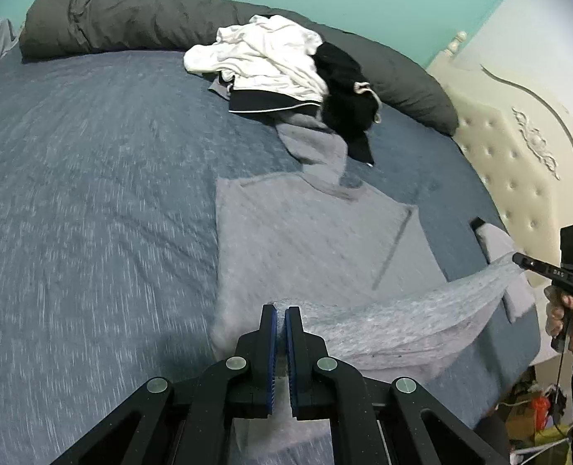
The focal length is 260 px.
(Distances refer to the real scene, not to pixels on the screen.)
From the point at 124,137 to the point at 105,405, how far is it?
1.265 feet

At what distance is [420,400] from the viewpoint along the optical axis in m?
0.053

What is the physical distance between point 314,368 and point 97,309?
10.05 inches

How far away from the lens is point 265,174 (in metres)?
0.416

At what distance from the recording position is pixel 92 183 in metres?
0.273

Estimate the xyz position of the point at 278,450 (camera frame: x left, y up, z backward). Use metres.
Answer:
(0.007, -0.247, -0.210)

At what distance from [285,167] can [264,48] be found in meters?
0.306

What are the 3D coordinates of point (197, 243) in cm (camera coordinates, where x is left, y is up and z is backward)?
(11.1, -1.3, -30.2)

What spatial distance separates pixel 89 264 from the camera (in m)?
0.227

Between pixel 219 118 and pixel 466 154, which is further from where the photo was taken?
pixel 466 154

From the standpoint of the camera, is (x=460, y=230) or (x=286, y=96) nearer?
(x=286, y=96)

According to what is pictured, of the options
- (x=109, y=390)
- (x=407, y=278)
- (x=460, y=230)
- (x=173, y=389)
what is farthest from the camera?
(x=460, y=230)

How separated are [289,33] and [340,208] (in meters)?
0.449

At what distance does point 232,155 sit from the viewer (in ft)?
1.333

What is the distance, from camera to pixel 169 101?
0.419m

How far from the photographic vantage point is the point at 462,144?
3.320ft

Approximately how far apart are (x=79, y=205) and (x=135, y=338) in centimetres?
19.2

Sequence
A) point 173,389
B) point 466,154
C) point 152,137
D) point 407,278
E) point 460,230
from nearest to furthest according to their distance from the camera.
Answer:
point 173,389 → point 152,137 → point 407,278 → point 460,230 → point 466,154

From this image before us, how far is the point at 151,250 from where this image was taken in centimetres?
27.0

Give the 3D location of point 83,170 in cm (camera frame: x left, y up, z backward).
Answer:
(29.6, 9.5, -27.6)

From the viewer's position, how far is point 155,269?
0.262m

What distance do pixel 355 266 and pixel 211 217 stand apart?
0.228 meters
